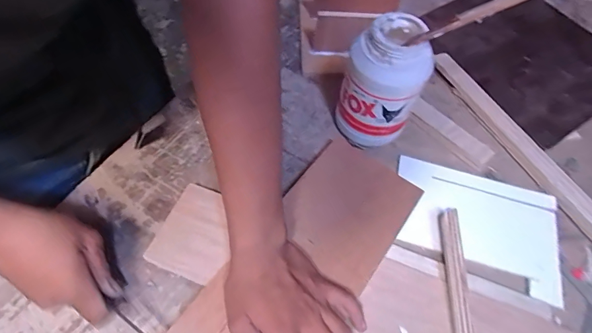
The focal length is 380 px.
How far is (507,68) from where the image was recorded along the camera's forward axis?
612mm

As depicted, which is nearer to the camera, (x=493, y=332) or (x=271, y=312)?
(x=271, y=312)

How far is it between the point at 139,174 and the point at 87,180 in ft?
0.203

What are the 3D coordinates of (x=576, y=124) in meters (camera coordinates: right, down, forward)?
(0.413, -0.062, 0.557)

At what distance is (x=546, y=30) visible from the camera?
2.211 feet

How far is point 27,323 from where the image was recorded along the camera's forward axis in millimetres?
382

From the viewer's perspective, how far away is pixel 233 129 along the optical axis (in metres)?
0.310

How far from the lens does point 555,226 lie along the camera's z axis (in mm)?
469

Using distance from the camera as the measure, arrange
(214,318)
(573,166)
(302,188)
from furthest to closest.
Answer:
(573,166), (302,188), (214,318)

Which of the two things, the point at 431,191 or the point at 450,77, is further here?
the point at 450,77

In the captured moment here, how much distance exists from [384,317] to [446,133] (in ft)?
0.890

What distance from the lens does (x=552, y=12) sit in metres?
0.712

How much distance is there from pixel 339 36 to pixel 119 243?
0.411 metres

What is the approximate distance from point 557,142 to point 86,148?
634mm

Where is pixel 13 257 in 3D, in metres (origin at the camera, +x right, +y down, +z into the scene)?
(-0.234, 0.075, 0.313)

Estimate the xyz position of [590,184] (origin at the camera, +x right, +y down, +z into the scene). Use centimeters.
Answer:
(40.1, 2.5, 51.5)

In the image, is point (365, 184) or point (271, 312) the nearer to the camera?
point (271, 312)

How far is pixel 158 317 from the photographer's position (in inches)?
15.44

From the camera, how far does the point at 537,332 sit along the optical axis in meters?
0.391

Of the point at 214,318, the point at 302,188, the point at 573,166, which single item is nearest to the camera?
the point at 214,318

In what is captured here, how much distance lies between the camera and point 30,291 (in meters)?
0.328

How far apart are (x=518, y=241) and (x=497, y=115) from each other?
0.187m

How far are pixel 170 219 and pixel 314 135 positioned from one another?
222 mm
